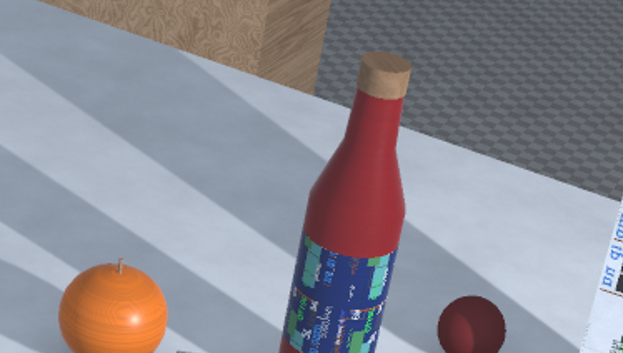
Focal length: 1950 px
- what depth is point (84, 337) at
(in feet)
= 3.9
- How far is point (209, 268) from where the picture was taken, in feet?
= 4.5
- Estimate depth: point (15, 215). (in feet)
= 4.5
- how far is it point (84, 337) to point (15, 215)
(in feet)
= 0.7
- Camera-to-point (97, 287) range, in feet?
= 3.9
